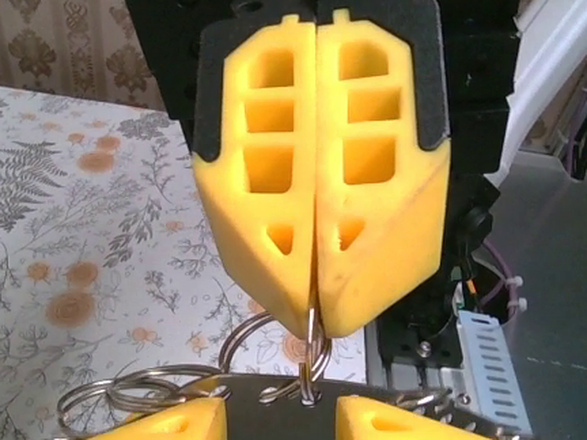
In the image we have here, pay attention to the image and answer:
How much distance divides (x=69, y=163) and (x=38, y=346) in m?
0.253

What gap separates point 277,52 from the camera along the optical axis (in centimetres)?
11.3

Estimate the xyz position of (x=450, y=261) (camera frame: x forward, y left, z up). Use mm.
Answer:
(461, -135, -36)

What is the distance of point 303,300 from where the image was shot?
0.305 feet

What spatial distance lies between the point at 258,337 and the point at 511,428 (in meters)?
0.216

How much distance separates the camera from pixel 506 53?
5.69 inches

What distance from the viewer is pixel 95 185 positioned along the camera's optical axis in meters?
0.571

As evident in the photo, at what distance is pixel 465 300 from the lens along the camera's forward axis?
533 millimetres

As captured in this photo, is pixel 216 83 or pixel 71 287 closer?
pixel 216 83

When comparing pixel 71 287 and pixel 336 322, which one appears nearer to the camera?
pixel 336 322

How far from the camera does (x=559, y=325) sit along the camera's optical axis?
1.697 feet

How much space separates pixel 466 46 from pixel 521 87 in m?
0.292

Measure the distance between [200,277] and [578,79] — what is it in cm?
56.8

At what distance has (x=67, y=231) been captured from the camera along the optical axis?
51.2cm

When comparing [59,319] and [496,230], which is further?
[496,230]

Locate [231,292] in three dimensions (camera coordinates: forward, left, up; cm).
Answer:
(48.6, 5.7, -6.7)

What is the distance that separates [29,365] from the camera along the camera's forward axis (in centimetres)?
39.7
